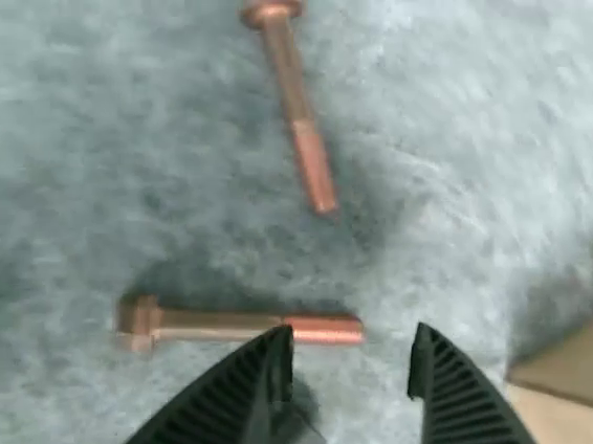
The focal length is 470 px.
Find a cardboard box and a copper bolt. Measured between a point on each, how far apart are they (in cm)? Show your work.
Cardboard box: at (577, 395), depth ≈ 15.0 cm
Copper bolt: at (145, 324), depth ≈ 13.3 cm
Gap in the image plane ≈ 13.3 cm
Depth gap = 15.0 - 13.3 = 1.7 cm
Distance = √(gap in the image plane² + depth gap²) = √(13.3² + 1.7²) = 13.4 cm
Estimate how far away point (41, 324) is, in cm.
13.0
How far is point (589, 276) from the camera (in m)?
0.185
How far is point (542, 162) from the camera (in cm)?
18.2
